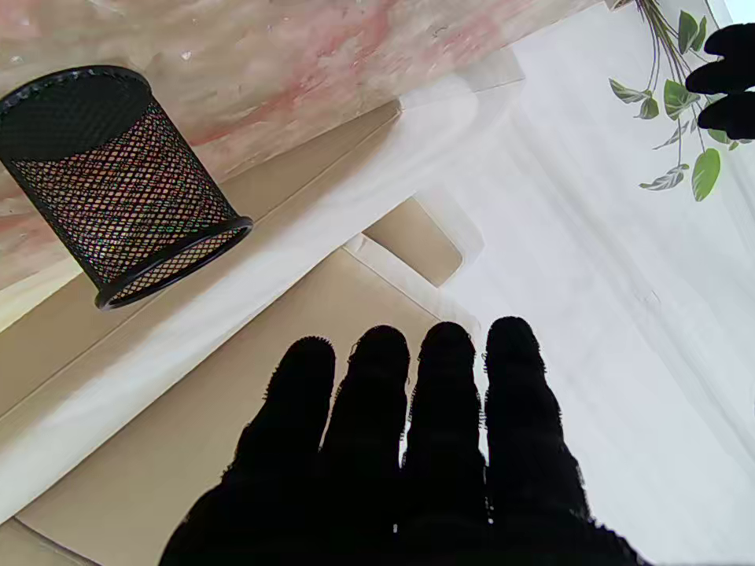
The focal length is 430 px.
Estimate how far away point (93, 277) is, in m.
0.213
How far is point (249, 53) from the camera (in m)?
0.284
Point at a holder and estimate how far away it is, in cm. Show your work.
Location: (110, 185)
Endpoints: (46, 222), (178, 130)
Span in pixels = √((178 − 46)² + (222 − 130)²) = 161 px
Physical span ≈ 8.0 cm
Distance from the camera = focal length × physical span / span in pixels = 430 × 8.0 / 161 = 21.4 cm
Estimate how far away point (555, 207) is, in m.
0.701
